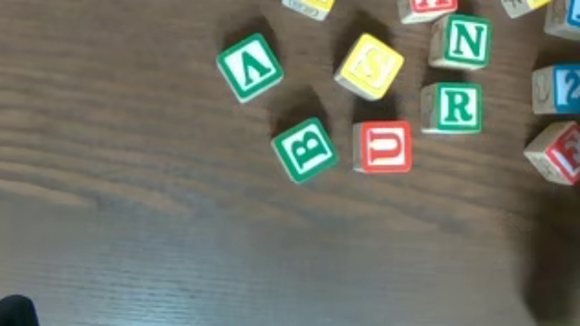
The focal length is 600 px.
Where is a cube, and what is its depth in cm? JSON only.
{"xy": [247, 63], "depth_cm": 35.1}
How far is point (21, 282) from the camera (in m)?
0.357
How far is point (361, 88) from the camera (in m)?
0.362
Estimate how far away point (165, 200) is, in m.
0.371
